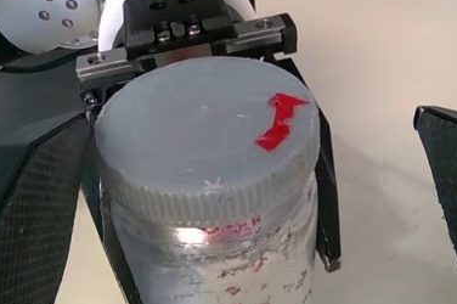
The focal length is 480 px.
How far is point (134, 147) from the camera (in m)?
0.09
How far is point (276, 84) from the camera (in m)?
0.10
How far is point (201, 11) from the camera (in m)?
0.16
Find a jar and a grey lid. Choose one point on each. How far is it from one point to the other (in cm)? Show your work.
Jar: pixel (209, 140), depth ≈ 9.3 cm
Grey lid: pixel (185, 164), depth ≈ 8.8 cm
Difference across the image ≈ 0.6 cm
Depth difference = 9.3 - 8.8 = 0.5 cm
Distance = √(difference across the image² + depth difference²) = √(0.6² + 0.5²) = 0.8 cm
